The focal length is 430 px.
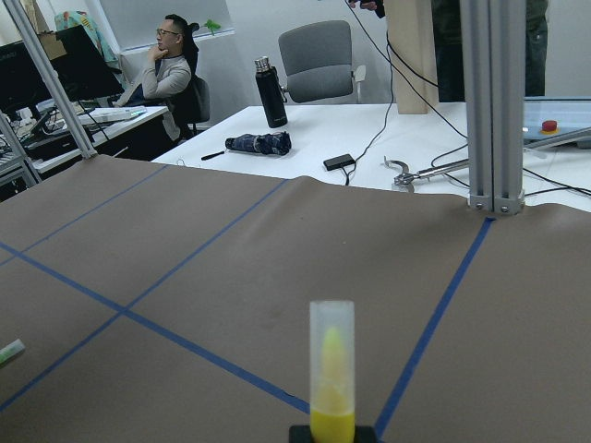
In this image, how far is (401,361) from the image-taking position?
42.9cm

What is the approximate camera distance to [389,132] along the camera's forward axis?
3.894 ft

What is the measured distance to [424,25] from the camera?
3.712ft

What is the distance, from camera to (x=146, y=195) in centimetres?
96.7

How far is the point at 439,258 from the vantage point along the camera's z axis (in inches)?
21.49

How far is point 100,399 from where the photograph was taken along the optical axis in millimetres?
481

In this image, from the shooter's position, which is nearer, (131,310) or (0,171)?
(131,310)

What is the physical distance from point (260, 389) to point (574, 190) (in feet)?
2.200

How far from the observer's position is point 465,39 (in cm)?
49.1

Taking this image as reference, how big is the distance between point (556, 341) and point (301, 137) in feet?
3.352

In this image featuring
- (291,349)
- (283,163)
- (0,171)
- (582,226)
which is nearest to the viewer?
(291,349)

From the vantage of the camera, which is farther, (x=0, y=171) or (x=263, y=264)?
(x=0, y=171)

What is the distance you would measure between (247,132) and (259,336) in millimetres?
1071

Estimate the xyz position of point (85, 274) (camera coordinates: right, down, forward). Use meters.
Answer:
(-0.360, 0.094, 0.729)

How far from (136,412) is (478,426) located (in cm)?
33.9

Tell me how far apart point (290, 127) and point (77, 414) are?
111.7cm

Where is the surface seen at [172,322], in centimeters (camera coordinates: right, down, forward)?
(-16.4, 13.6, 56.5)

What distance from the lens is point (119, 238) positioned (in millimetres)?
814

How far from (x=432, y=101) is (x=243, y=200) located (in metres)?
0.716

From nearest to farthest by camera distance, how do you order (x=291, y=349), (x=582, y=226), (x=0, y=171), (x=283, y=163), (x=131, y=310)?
(x=291, y=349)
(x=582, y=226)
(x=131, y=310)
(x=283, y=163)
(x=0, y=171)

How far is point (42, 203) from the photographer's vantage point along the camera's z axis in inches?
42.90

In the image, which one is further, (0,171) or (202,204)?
(0,171)

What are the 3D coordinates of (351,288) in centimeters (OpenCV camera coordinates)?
(7.0, 8.7, 53.9)
